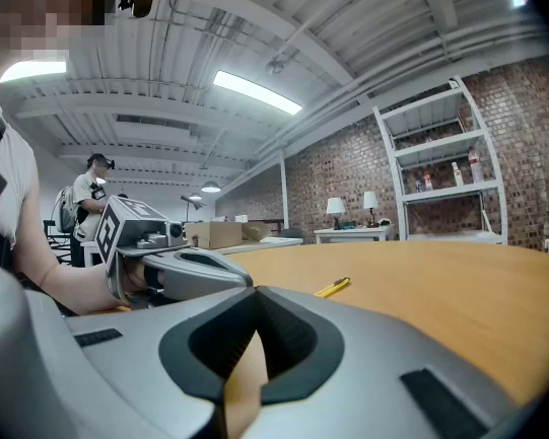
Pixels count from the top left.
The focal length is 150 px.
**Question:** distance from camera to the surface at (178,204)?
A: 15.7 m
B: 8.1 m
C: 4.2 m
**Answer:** C

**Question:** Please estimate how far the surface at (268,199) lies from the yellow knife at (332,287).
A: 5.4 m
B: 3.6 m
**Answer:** B

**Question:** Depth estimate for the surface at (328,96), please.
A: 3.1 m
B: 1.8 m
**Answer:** B

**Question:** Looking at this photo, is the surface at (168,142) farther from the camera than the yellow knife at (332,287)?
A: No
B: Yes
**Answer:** B

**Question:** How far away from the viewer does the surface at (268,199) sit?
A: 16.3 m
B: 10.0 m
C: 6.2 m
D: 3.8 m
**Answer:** D

